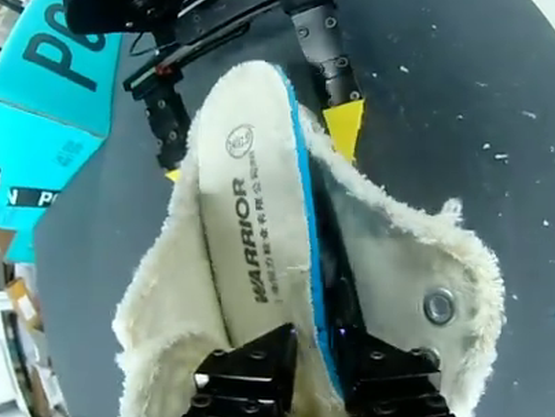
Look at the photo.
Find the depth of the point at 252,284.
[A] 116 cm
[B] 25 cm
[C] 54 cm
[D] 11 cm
[D] 11 cm
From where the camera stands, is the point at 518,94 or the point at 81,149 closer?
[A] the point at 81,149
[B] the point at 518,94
[B] the point at 518,94
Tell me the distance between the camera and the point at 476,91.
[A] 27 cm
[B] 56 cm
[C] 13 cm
[C] 13 cm
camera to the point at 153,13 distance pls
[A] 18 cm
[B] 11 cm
[B] 11 cm
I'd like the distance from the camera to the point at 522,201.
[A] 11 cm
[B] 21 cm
[A] 11 cm
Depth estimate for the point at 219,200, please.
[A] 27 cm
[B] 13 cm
[B] 13 cm
